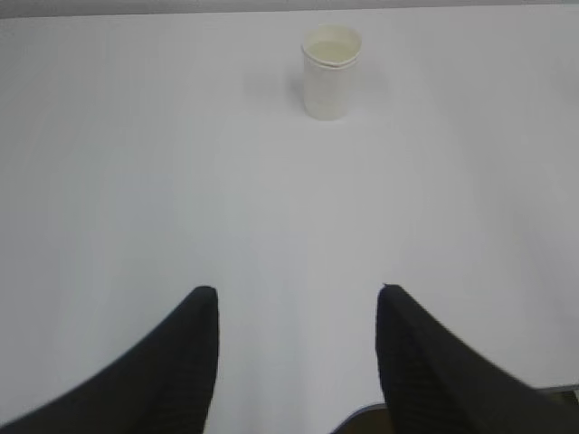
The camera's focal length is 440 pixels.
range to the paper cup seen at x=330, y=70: 47.0 cm
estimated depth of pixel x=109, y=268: 40.5 cm
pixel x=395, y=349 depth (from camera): 9.9 cm
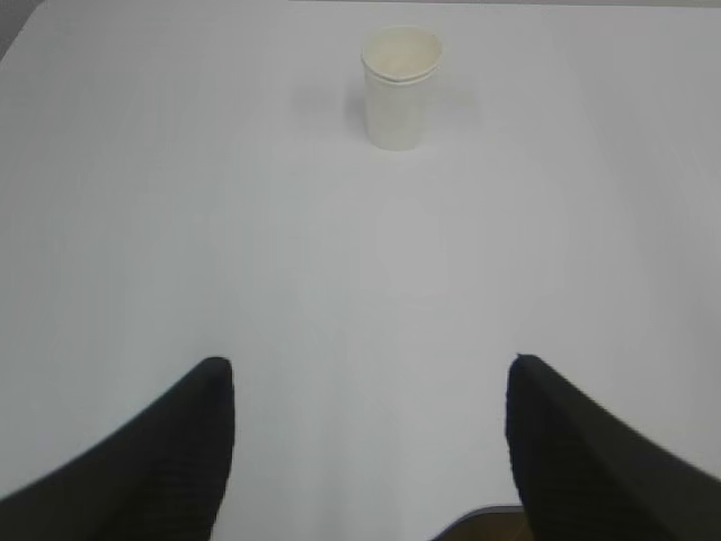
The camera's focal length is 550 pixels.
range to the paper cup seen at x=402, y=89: 45.1 cm
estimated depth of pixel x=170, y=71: 57.8 cm
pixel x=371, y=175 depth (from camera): 49.4 cm
